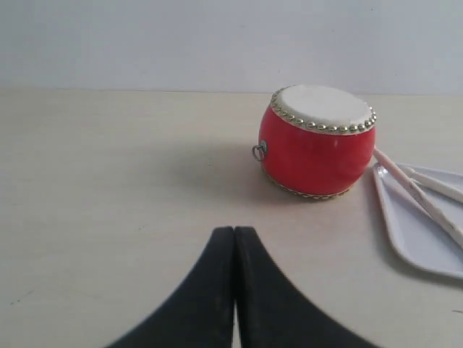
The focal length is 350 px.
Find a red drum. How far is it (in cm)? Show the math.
Location: (314, 150)
Opposite edges: (261, 123), (370, 159)
Apparent size = sqrt((370 - 261)^2 + (159 - 123)^2) = 115 px
Real size: about 13.4 cm
Distance from the camera = focal length * real size / apparent size = 350 * 13.4 / 115 = 40.8 cm
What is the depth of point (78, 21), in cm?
58.5
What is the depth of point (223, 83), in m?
0.687
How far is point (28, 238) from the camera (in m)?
0.350
